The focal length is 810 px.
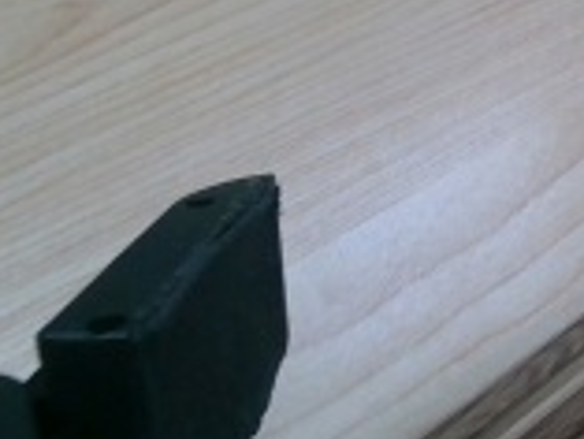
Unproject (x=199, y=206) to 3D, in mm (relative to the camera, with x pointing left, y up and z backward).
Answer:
(10, 1, -93)

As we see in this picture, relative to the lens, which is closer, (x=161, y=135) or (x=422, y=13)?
(x=161, y=135)

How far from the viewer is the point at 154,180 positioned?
194 millimetres

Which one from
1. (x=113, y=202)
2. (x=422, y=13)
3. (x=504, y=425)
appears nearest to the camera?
(x=504, y=425)

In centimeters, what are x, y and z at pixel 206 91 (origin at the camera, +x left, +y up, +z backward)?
(2.0, 3.2, -20.7)

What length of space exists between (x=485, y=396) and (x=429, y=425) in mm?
13

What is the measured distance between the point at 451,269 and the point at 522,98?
0.056m

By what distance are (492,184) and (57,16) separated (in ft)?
0.386

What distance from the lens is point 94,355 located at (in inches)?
2.81

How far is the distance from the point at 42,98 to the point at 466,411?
0.122 metres

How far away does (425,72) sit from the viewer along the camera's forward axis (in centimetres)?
21.1

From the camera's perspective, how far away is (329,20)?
0.723ft

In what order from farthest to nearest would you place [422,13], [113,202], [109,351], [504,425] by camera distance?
[422,13], [113,202], [504,425], [109,351]

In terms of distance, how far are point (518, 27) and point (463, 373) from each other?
105 mm

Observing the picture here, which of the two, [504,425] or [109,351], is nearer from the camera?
[109,351]

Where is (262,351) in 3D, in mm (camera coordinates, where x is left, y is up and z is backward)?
(3, -15, -95)

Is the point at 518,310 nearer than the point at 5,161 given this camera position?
Yes

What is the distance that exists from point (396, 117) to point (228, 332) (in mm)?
126

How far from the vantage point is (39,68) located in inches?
8.31

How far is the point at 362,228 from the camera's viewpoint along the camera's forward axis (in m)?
0.186

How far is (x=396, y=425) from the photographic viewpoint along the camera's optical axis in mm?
162

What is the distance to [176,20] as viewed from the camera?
0.721 ft

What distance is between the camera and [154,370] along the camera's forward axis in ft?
0.237
